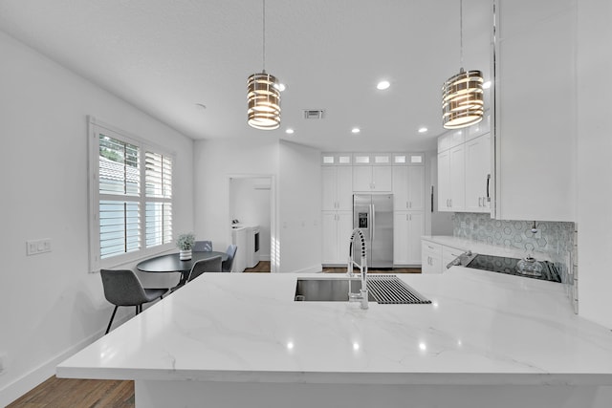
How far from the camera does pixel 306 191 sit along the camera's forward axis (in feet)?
16.5

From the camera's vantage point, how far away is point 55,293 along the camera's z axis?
2143mm

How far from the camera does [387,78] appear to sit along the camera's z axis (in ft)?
8.00

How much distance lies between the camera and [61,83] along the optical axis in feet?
7.32

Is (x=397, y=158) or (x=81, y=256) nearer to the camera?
(x=81, y=256)

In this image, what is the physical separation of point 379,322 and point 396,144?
14.5 feet

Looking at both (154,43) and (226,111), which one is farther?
(226,111)

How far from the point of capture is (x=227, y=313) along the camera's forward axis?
1184 millimetres

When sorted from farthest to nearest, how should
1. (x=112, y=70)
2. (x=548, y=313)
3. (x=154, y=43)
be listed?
(x=112, y=70), (x=154, y=43), (x=548, y=313)

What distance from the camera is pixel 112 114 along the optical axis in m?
2.78

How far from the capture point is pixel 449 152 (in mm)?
4020

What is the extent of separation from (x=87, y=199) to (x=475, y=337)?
321 centimetres

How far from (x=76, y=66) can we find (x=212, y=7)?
161 cm

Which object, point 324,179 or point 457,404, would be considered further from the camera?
point 324,179

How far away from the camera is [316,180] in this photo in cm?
521

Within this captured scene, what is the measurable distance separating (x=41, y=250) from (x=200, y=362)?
218 centimetres

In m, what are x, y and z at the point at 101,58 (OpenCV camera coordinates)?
(-1.72, -1.23, 2.11)

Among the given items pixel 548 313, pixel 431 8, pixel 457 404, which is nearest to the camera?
pixel 457 404

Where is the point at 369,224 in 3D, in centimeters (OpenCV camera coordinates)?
(133, 42, 525)

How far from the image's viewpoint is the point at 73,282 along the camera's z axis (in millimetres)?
2299

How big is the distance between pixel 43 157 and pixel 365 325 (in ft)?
9.12

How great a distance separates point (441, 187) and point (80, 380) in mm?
4981

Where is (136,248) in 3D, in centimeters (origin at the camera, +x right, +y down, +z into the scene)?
(-210, 56, 310)
